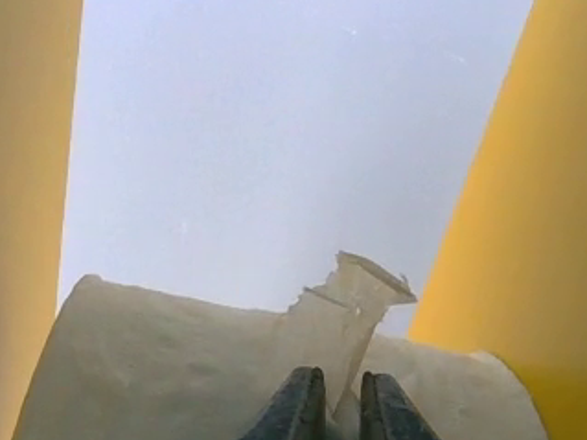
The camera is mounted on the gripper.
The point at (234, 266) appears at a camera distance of 50.5 cm.
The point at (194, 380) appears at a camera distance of 15.1 cm.
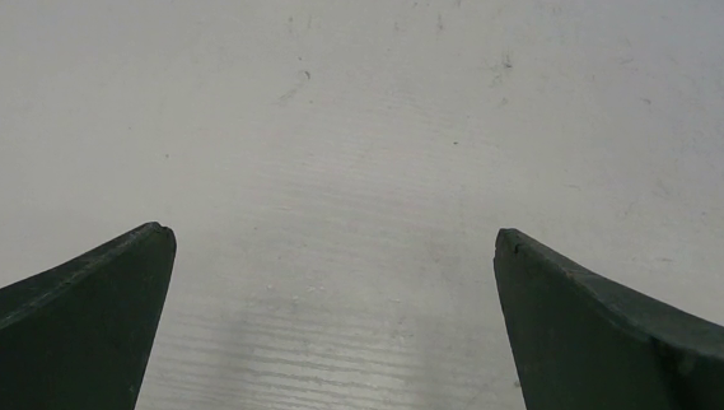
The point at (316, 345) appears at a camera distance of 20.5 cm.
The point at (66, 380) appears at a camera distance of 9.6 cm.
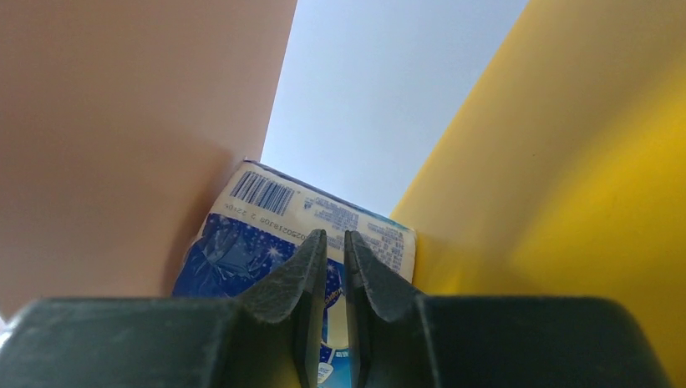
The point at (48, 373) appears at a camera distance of 3.0 cm.
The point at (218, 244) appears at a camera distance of 16.4 cm.
